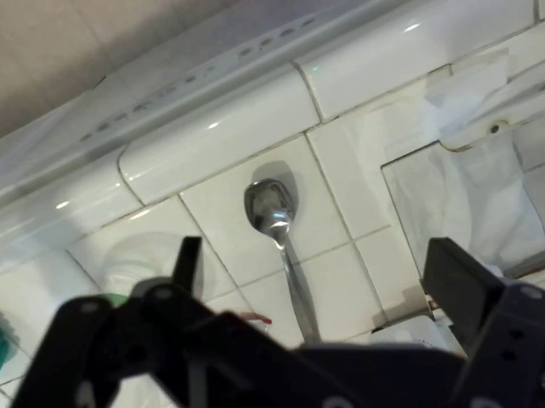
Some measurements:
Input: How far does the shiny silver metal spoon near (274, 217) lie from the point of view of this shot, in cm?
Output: About 32 cm
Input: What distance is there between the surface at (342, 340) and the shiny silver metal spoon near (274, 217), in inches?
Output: About 7 in
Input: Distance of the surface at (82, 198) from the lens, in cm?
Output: About 32 cm
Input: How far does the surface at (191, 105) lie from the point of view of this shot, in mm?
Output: About 332 mm
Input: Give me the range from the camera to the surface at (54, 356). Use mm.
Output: About 87 mm
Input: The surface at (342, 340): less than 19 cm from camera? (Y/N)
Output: N
